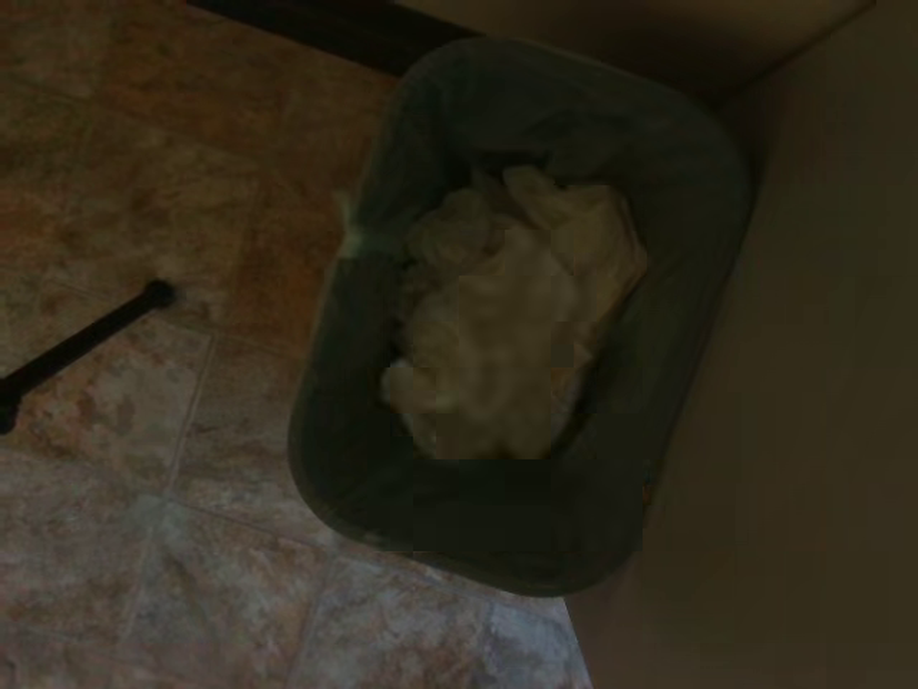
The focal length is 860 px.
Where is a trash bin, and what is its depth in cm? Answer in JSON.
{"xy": [542, 527], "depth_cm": 69.2}
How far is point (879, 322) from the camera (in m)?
0.403
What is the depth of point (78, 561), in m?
1.020
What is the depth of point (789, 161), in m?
0.557
